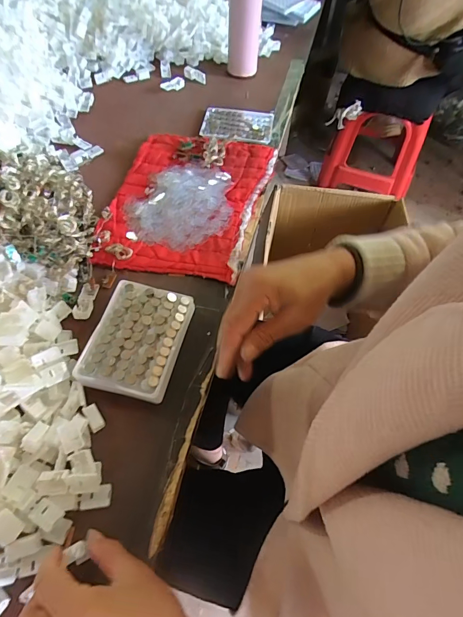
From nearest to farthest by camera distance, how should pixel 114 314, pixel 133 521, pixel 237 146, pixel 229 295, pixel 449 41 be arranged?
pixel 133 521 → pixel 114 314 → pixel 229 295 → pixel 237 146 → pixel 449 41

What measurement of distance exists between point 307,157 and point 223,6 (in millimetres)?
1014

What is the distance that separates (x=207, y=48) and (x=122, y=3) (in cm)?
20.5

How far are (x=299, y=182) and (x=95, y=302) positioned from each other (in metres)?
1.52

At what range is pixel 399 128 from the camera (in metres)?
1.55

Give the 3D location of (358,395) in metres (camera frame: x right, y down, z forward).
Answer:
(0.080, 0.055, 0.222)

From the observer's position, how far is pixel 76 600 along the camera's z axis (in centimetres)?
23.9

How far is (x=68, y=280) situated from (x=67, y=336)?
7.2 centimetres

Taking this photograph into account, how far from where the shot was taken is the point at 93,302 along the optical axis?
456mm

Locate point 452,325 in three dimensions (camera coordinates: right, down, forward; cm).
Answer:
(12.5, 0.9, 20.1)

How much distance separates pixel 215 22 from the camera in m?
0.86

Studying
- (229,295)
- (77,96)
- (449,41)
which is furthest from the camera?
(449,41)

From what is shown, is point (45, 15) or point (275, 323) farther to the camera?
point (45, 15)

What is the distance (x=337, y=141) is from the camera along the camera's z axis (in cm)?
142.9

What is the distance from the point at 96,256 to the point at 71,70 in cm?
52.6

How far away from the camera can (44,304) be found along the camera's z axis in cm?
41.8

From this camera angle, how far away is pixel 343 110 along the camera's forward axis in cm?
127.1

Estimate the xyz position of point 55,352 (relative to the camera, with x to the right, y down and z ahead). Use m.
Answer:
(-0.193, 0.048, 0.390)

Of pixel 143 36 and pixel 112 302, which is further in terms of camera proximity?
pixel 143 36

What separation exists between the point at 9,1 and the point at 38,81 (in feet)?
0.70

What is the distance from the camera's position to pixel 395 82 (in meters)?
1.22

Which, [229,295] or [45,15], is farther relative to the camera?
[45,15]

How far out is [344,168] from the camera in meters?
1.50
